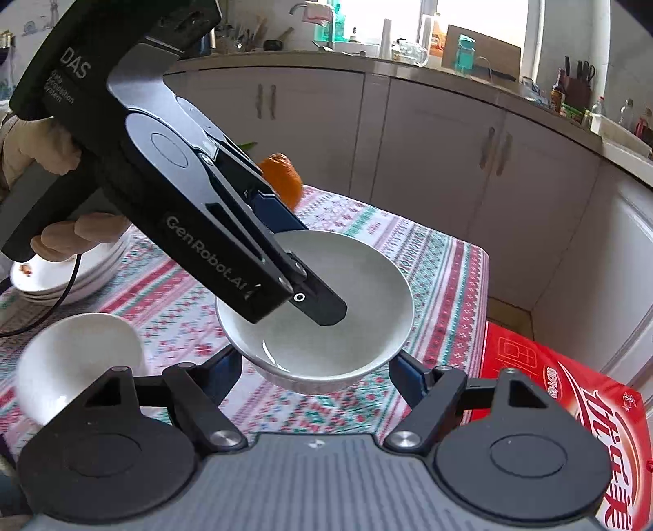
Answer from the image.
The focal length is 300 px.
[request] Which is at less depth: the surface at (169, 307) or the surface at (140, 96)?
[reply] the surface at (140, 96)
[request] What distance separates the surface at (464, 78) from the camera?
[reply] 0.66 metres
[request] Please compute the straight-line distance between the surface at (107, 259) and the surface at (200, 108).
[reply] 1.17 metres
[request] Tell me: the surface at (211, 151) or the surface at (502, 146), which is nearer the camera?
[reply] the surface at (211, 151)
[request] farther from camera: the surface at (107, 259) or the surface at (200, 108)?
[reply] the surface at (200, 108)
